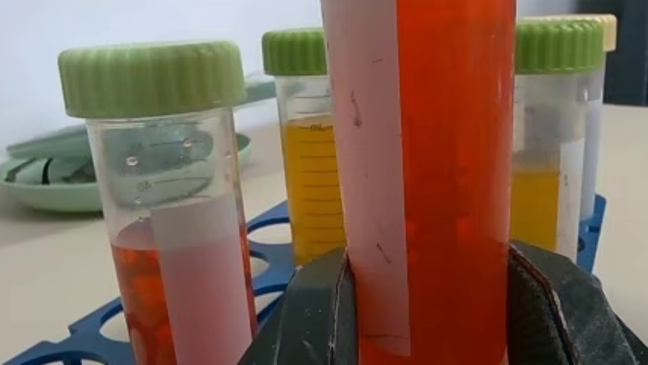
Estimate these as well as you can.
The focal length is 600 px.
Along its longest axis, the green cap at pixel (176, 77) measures 0.033 metres.
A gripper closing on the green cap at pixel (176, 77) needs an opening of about 0.013 metres.
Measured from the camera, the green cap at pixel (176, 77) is 0.107 metres away.
